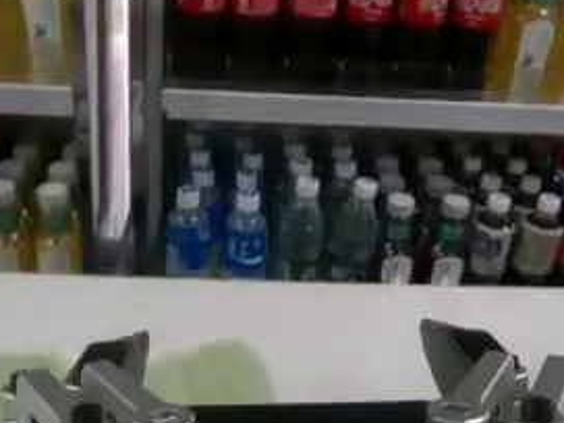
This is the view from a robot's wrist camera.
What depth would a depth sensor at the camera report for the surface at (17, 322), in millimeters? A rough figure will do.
326 mm

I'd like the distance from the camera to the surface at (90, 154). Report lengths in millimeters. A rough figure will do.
768 mm

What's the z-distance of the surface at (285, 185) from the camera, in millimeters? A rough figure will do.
983 mm

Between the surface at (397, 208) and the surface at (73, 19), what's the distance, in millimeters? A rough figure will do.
491 mm

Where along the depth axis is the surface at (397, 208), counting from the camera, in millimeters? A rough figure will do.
955 mm

